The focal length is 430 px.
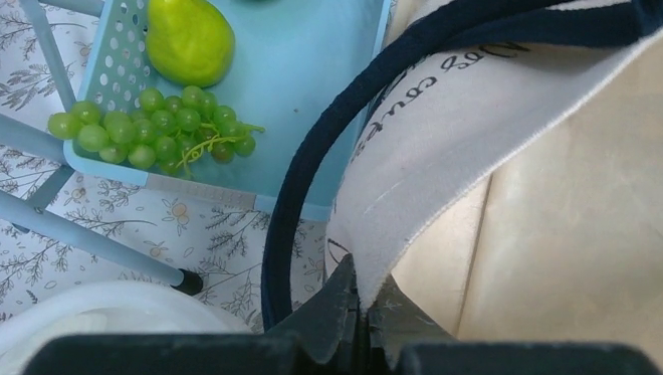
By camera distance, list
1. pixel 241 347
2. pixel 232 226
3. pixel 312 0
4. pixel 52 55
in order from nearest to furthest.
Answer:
pixel 241 347 < pixel 52 55 < pixel 232 226 < pixel 312 0

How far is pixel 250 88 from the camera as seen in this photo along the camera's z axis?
0.413 meters

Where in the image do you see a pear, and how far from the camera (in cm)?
(186, 36), 35.4 cm

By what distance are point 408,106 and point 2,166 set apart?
42.8 centimetres

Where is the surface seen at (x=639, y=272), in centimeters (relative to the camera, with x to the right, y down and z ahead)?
(19.1, 5.3, 24.8)

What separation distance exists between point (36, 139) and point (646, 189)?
1.355 ft

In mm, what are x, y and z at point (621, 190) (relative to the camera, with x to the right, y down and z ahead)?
(181, 2, 253)

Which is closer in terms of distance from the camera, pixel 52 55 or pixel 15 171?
pixel 52 55

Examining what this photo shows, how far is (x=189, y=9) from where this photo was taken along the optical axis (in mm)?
349

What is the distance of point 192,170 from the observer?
15.63 inches

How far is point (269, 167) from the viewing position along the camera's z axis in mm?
397

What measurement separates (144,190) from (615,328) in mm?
386

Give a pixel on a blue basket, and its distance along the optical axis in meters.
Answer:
(328,74), 0.410 meters

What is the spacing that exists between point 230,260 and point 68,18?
28.0 cm

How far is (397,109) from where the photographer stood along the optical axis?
0.445ft

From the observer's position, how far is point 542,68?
0.373 feet

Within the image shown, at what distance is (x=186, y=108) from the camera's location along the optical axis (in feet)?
1.199

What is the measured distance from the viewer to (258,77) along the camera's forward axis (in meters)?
0.414

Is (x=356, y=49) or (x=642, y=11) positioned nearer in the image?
(x=642, y=11)
